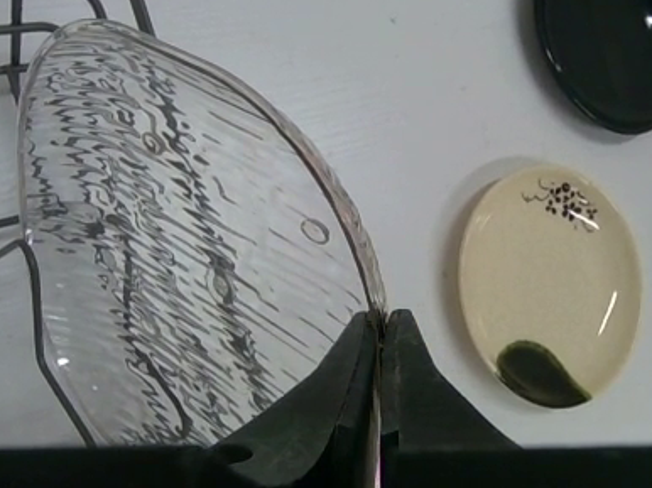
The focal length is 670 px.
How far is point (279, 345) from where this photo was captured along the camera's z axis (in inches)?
6.95

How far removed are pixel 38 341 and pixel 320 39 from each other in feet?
0.686

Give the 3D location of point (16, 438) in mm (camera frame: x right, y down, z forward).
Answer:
(-128, 81, 294)

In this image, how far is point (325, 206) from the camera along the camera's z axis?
0.159m

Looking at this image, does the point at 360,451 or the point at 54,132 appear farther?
the point at 54,132

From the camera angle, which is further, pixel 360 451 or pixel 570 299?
pixel 570 299

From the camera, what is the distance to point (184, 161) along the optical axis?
0.171m

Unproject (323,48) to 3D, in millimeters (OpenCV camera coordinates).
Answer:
(-1, -109, 374)

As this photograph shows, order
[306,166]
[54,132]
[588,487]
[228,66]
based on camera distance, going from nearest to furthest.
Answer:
[588,487] < [306,166] < [54,132] < [228,66]

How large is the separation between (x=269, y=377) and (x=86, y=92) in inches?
3.41

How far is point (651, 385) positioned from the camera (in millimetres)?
450

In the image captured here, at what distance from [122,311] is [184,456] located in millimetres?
167

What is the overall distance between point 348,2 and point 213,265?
25.6cm

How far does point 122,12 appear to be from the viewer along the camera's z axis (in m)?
0.332

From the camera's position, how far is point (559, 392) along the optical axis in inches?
15.75

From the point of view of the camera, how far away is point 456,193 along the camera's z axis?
40.0cm

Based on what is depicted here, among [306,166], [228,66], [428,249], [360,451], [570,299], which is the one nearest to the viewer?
[360,451]

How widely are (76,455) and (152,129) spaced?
0.144m

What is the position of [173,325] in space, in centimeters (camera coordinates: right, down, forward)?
(-4.1, 2.2, 18.8)

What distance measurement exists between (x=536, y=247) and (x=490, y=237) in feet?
0.117

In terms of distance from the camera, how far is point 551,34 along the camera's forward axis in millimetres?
430

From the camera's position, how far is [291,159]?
0.159m

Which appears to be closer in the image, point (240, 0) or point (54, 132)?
point (54, 132)
